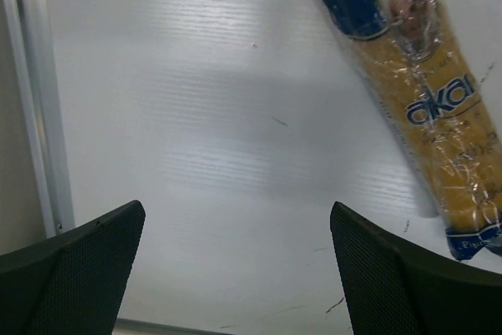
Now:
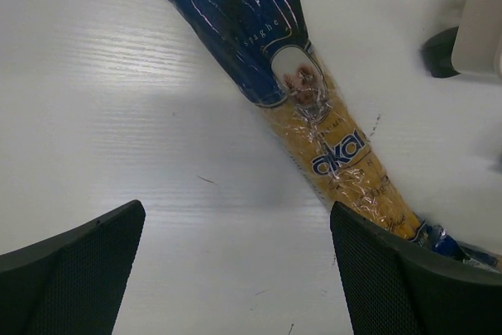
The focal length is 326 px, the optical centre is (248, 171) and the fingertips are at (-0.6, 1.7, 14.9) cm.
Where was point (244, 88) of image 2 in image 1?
[338, 17]
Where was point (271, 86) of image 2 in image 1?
[371, 14]
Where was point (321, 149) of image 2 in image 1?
[421, 93]
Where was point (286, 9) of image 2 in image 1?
out of view
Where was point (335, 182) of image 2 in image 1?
[431, 133]
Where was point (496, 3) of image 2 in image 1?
out of view
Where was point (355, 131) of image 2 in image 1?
[465, 75]
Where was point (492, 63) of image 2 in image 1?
out of view
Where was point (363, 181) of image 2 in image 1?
[466, 135]
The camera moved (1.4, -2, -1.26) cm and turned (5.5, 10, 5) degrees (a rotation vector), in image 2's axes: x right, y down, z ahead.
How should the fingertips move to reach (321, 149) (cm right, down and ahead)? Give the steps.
Match in image 1: (421, 93)
Lens distortion: small
Corrected for the turn = (421, 93) rotated by (-5.5, -10, -5) degrees = (346, 119)
Shift in y = 119 - 149 = -30 px
Pixels from centre = 119 - 171 = -52 px
Depth = (focal length × move down - pixels from centre × move ahead) / shift = (326 × (-2) - (-52) × (-1.26)) / (-30) = (-652 - 65.52) / (-30) = -717.52 / (-30) = 23.9 cm
Right of the camera = (x - centre x) × depth / focal length = (321 - 248) × 23.9 / 326 = 5.4 cm
Down from the camera = (y - centre y) × depth / focal length = (149 - 171) × 23.9 / 326 = -1.6 cm
From the fingertips = (right, down, depth) - fingertips = (5.4, -1.6, 23.9) - (-0.6, 1.7, 14.9) = (6.0, -3.3, 9.0) cm
Would the fingertips close on that exact spot? no
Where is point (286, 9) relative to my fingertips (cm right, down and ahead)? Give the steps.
Match in image 1: out of view, so can't triangulate
Depth by eye ≈ 19.6 cm
Right of the camera = (x - centre x) × depth / focal length = (286 - 248) × 19.6 / 326 = 2.3 cm
Down from the camera = (y - centre y) × depth / focal length = (9 - 171) × 19.6 / 326 = -9.7 cm
From the fingertips = (right, down, depth) - fingertips = (2.3, -9.7, 19.6) - (-0.6, 1.7, 14.9) = (2.9, -11.4, 4.7) cm
Would the fingertips close on that exact spot? no
